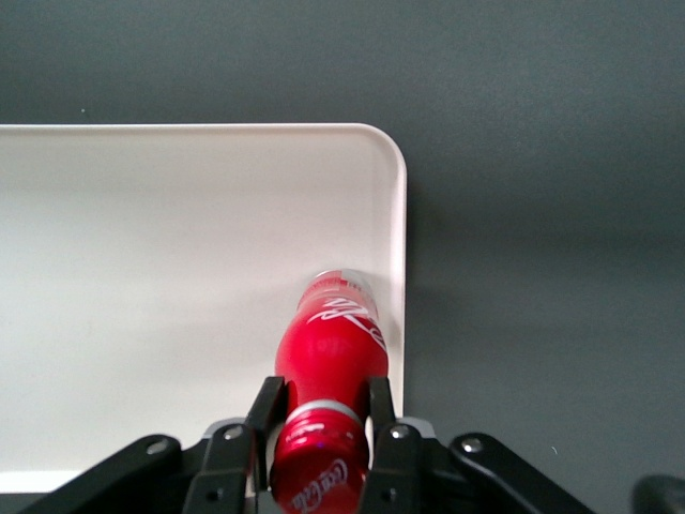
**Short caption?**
Gripper holding a red Coca-Cola bottle

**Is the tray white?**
Yes, the tray is white.

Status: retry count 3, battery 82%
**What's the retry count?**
The retry count is 3.

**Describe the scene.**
A black two-fingered gripper holds a red Coca-Cola bottle at the corner of a white tray. The tray has rounded edges and is otherwise empty in view. It sits on a plain dark grey surface.

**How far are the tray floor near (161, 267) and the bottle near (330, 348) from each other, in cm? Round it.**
Around 18 centimetres.

